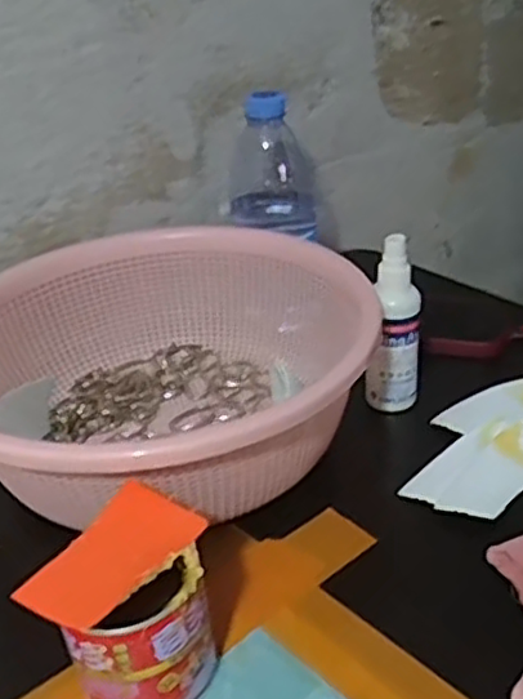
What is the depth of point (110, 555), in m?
0.373
